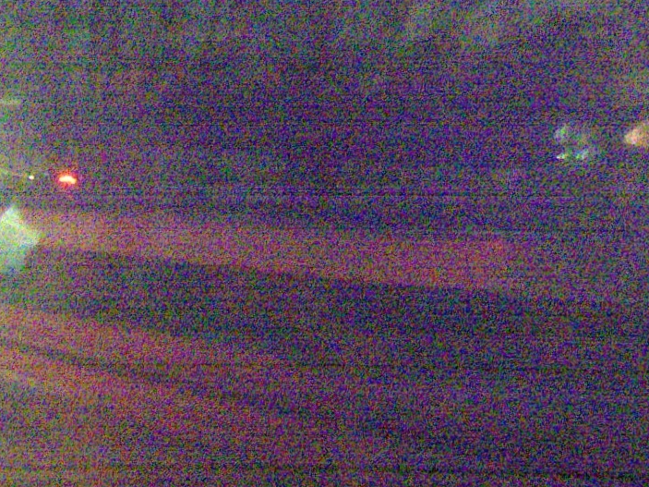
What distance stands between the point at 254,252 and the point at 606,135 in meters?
12.9

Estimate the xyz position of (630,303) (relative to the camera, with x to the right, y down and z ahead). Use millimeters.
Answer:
(7380, 1347, 24280)

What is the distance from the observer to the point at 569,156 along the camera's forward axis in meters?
29.7

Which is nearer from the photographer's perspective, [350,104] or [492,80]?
[350,104]

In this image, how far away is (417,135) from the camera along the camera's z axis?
24.1 m

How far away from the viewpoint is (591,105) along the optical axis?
2719cm

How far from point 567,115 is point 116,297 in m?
17.7

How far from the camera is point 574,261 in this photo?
3841 cm

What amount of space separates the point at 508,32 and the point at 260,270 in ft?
40.2

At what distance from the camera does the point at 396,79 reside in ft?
59.0

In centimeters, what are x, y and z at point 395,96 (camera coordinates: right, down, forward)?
(133, -275, 1793)

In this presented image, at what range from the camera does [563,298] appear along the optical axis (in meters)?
24.8

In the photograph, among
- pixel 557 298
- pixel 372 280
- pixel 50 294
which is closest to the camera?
pixel 50 294

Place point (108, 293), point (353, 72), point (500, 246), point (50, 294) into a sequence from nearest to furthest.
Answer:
point (50, 294)
point (108, 293)
point (353, 72)
point (500, 246)

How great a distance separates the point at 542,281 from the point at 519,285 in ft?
7.89

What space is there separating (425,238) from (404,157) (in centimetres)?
2379

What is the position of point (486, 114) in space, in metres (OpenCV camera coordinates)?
(3.81, -3.04, 22.67)

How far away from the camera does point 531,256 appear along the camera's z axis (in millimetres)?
39843

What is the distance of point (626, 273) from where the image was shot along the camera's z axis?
35.0 metres

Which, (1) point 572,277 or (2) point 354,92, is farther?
(1) point 572,277

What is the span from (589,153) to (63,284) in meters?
18.6

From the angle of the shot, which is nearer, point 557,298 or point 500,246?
point 557,298

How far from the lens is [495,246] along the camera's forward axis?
1660 inches
